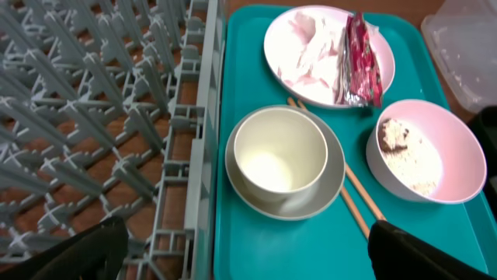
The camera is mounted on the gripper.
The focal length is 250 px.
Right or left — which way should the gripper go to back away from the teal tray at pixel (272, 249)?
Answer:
left
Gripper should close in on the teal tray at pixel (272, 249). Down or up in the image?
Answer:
down
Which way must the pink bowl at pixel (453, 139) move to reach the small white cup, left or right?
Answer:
left
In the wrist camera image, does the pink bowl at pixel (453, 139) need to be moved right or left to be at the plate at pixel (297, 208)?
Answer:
left
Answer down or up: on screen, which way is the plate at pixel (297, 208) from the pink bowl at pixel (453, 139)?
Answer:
down
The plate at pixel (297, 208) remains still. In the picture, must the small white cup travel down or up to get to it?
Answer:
down
